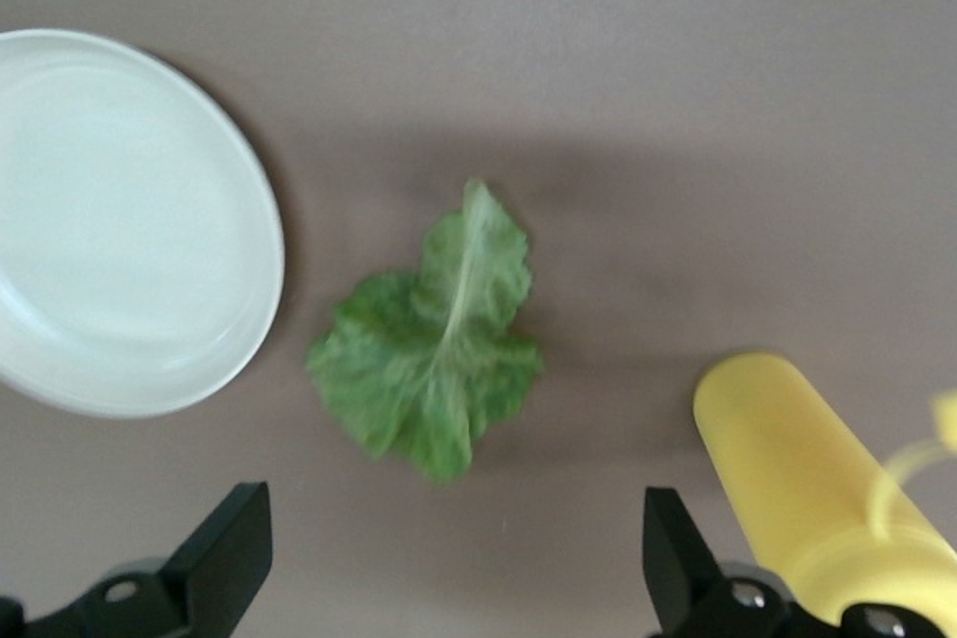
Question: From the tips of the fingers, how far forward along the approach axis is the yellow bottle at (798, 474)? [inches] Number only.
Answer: 3.2

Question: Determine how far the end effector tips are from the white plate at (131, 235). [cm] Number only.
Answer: 26.8

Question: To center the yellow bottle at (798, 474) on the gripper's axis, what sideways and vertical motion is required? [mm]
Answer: 127 right, 30 down

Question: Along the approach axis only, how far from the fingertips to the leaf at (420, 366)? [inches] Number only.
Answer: 6.9

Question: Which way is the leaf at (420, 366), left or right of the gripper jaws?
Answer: left

